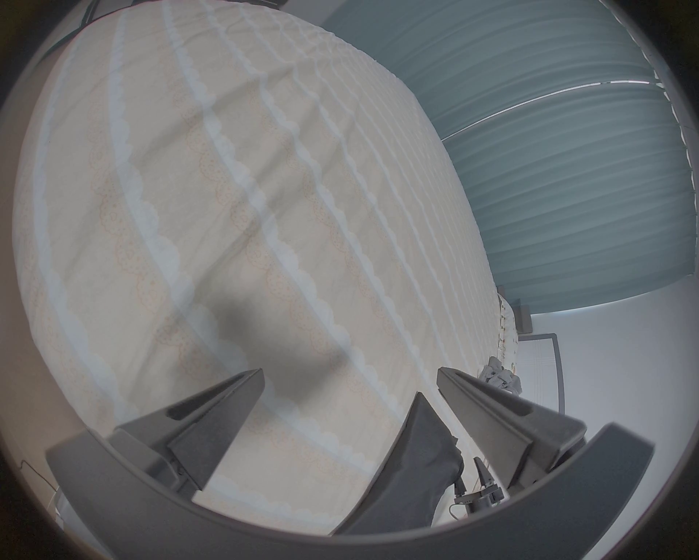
Tell which is farther away: the spot at pixel (421, 124) or the spot at pixel (291, 127).
spot at pixel (421, 124)
Tell which is farther away: the spot at pixel (363, 442) or the spot at pixel (341, 162).
spot at pixel (341, 162)
Tell which is farther away: the spot at pixel (422, 131) or the spot at pixel (322, 301).
spot at pixel (422, 131)
Find the depth of the spot at pixel (334, 133). In metres, please. Digits only.
0.206
Let me check the distance from the spot at pixel (291, 127) to the spot at pixel (422, 131). In metres, please. Digits only.
0.697
How far does the spot at pixel (334, 133) sit from the spot at pixel (363, 442)? In metres, please. Digits only.
0.367
